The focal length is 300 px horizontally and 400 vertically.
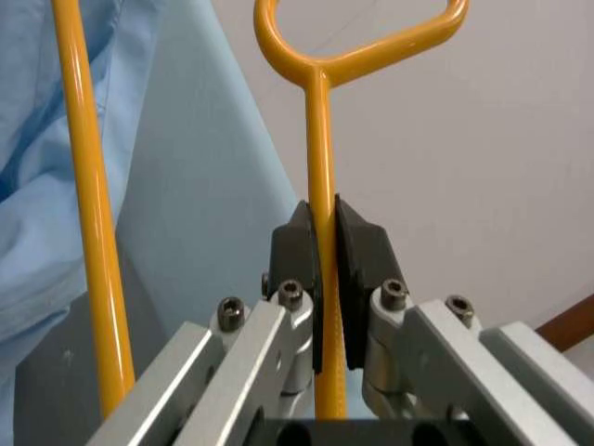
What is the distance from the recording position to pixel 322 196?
139 mm

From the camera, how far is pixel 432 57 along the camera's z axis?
733 mm

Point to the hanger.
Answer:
(318, 139)

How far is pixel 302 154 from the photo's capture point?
764 millimetres
